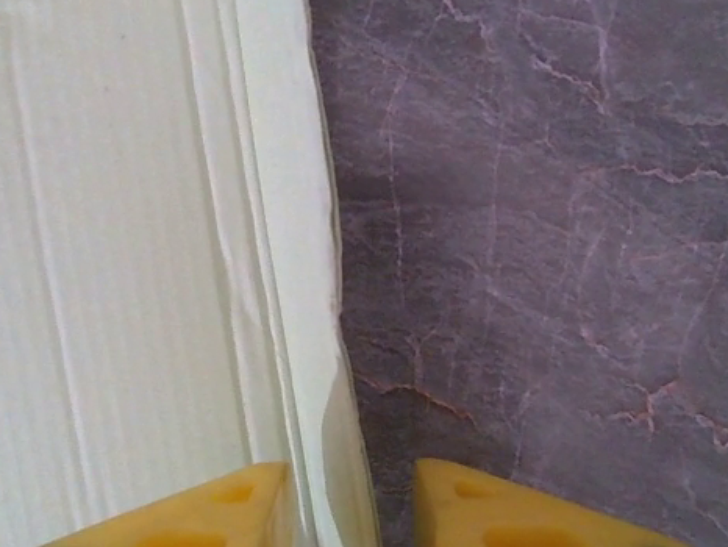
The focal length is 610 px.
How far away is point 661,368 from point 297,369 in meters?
0.07

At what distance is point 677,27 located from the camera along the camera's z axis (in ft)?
0.35

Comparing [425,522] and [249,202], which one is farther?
[249,202]

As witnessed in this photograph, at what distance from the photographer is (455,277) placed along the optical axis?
4.38 inches

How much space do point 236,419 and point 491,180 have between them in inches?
2.53

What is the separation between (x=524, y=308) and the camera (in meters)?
0.11

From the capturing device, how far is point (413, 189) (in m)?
0.11

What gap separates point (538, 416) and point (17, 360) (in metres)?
0.10

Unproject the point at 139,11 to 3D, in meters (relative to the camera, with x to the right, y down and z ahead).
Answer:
(-0.040, -0.047, 0.107)

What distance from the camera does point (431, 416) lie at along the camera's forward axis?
11.4cm

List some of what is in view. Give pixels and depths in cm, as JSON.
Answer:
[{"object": "paper box", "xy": [46, 280], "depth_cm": 11.2}]

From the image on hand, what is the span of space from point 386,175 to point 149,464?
0.07 metres

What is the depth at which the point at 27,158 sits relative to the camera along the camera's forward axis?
0.362ft

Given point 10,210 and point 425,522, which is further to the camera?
point 10,210

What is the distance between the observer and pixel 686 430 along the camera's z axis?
0.11 meters

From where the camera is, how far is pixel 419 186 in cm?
11.0

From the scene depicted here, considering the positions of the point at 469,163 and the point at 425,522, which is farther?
the point at 469,163

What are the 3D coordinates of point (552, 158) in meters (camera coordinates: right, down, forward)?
(0.034, -0.020, 0.109)
